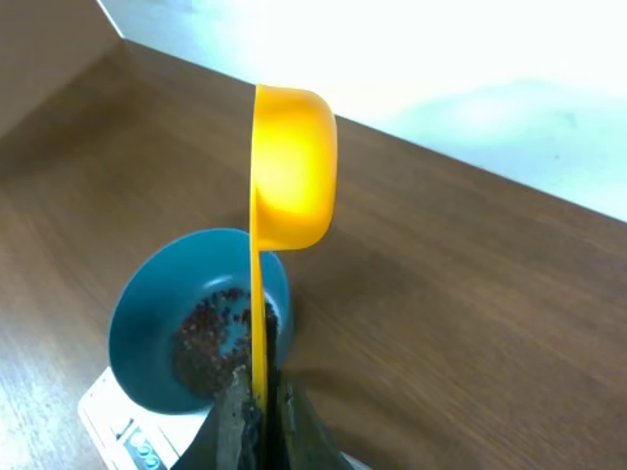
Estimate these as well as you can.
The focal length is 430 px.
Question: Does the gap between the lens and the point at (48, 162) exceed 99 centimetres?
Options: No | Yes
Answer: No

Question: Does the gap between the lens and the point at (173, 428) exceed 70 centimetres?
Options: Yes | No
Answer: No

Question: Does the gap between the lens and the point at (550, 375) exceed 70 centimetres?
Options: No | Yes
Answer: No

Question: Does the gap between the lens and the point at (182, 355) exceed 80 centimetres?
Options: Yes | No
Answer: No

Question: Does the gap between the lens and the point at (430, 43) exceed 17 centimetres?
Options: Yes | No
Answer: Yes

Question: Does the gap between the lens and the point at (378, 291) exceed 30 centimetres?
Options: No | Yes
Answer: Yes

